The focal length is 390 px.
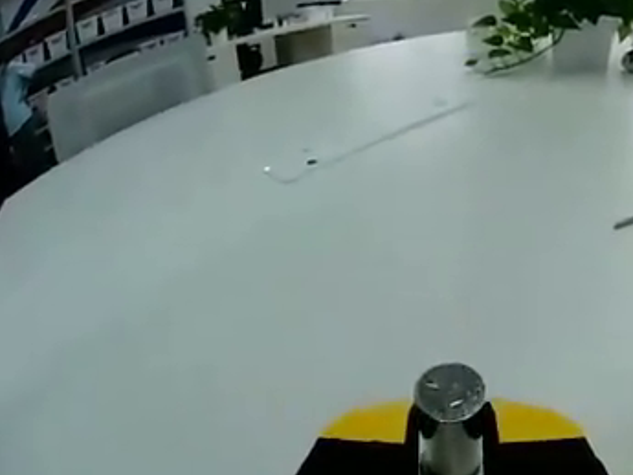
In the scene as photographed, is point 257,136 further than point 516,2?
No

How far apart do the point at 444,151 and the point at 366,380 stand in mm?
263

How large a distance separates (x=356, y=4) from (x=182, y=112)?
11.629 feet

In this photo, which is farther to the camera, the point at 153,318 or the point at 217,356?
the point at 153,318

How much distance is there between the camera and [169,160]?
0.511m

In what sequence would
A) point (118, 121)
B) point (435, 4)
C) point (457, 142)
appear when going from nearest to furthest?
point (457, 142), point (118, 121), point (435, 4)

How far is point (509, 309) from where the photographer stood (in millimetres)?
188

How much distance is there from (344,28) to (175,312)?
319.1 centimetres

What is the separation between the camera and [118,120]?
2.655 feet

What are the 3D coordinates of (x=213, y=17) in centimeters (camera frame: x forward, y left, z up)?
(276.1, 97.5, 173.1)

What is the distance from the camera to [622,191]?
0.811ft

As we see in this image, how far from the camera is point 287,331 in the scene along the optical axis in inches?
8.47

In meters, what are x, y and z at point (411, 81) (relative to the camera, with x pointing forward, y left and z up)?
(0.620, -0.152, 0.271)

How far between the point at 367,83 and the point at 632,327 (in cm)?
60.3

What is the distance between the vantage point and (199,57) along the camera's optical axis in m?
0.883

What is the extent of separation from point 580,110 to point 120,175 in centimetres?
65.6

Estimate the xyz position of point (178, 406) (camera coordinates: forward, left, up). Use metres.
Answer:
(0.186, 0.080, -0.086)

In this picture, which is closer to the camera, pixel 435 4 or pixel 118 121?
pixel 118 121

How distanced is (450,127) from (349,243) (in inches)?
9.10

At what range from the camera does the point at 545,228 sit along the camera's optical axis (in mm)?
234

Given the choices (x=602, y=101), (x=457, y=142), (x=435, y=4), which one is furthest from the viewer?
(x=435, y=4)

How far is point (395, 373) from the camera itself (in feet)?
0.576

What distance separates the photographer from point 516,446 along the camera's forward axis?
0.070 meters
